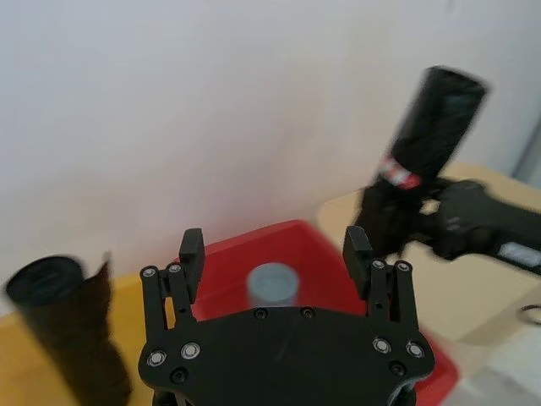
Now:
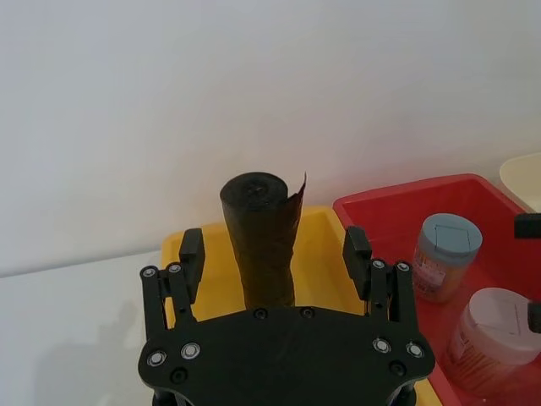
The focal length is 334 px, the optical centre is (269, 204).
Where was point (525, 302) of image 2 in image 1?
hidden
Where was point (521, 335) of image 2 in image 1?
hidden
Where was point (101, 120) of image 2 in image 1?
out of view
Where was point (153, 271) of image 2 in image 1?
on the gripper
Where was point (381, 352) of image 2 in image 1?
on the gripper
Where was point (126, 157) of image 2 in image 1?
out of view
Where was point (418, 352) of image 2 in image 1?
on the gripper
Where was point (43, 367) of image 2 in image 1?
out of view
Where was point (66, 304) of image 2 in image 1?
out of view
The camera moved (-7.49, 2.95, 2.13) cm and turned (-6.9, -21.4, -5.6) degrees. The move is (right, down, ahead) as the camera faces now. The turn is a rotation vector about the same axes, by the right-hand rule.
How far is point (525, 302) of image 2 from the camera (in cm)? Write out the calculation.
Match in image 1: hidden, so can't triangulate
Depth ≈ 24.2 cm
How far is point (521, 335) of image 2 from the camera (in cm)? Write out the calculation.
Match in image 1: hidden, so can't triangulate
Depth ≈ 22.7 cm
